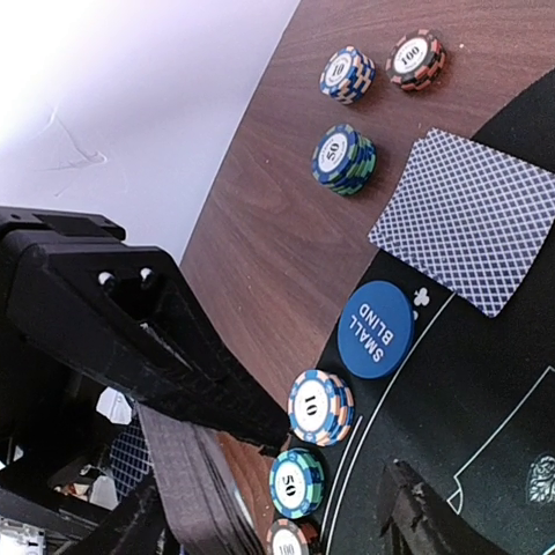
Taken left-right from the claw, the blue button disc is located 5 centimetres to the right.
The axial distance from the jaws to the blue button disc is 10 centimetres.
